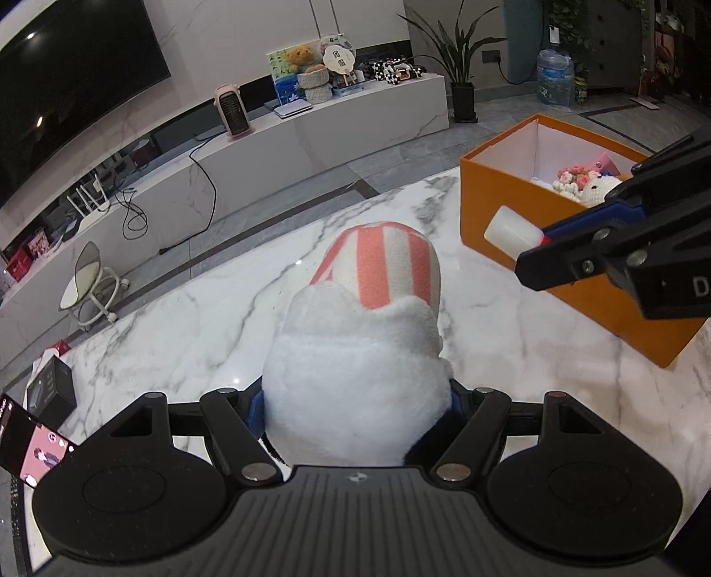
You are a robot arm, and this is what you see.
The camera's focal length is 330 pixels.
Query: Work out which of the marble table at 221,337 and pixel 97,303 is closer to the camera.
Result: The marble table at 221,337.
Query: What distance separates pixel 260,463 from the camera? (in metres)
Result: 0.065m.
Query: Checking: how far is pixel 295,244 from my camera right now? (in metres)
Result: 0.457m.
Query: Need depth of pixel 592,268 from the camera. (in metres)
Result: 0.092m.
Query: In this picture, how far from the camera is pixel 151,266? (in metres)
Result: 1.284m.
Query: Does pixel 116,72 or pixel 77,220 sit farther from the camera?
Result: Pixel 77,220.
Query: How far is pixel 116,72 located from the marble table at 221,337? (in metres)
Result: 1.354m.
